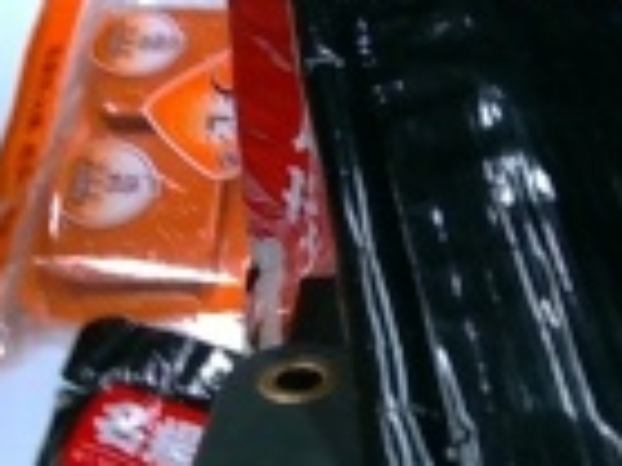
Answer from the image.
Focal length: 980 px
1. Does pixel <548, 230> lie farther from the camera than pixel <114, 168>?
No.
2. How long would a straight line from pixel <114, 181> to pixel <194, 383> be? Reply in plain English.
The straight-line distance between pixel <114, 181> and pixel <194, 383> is 7.9 centimeters.
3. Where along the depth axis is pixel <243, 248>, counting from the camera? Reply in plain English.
From the viewpoint of this photo, pixel <243, 248> is 34.0 centimeters away.
